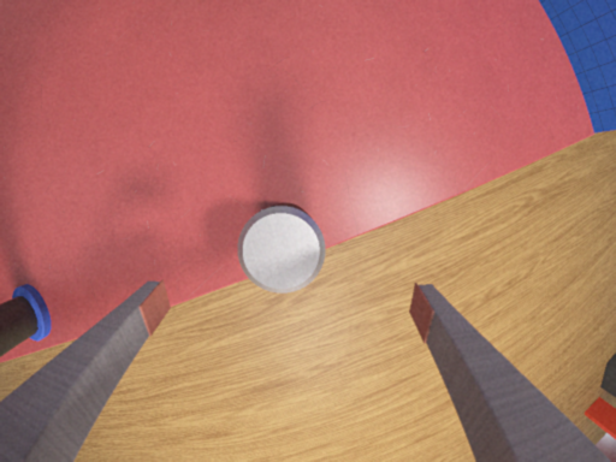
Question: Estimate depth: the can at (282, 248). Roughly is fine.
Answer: About 0.16 m.

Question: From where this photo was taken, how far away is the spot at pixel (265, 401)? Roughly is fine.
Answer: About 1.08 m.

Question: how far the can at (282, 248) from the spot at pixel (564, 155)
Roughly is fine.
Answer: About 1.68 m.

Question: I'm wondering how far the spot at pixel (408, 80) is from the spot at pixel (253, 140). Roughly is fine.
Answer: About 0.19 m.

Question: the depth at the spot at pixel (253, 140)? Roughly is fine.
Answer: About 0.28 m.

